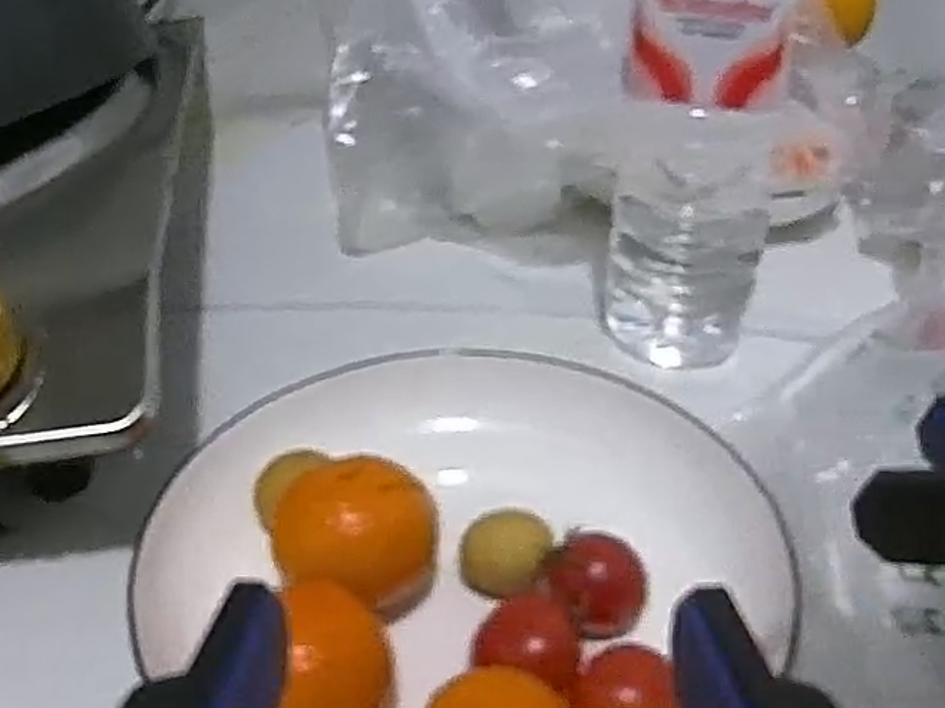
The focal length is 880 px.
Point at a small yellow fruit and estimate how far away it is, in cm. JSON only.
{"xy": [505, 551], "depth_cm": 22.9}
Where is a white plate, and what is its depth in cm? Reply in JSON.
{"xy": [561, 440], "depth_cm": 28.3}
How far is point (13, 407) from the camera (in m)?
0.216
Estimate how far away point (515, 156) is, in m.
0.388
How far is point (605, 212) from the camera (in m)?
0.460
